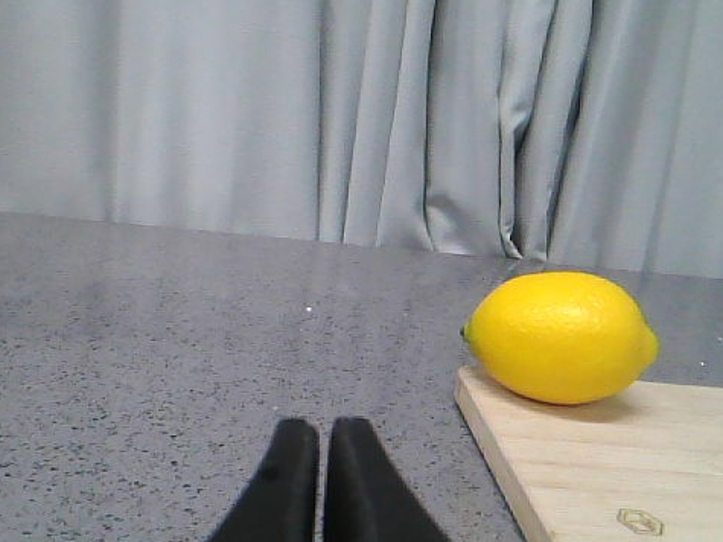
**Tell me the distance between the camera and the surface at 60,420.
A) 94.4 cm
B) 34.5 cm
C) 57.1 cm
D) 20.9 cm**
B

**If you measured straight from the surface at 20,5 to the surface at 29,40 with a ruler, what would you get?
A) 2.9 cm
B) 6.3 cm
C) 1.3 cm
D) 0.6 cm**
A

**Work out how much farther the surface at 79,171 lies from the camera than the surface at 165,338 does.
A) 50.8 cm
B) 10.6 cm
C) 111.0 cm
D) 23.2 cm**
D

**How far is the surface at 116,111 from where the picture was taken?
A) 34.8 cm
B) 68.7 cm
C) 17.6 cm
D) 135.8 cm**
B

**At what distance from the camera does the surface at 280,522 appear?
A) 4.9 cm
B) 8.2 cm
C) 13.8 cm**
B

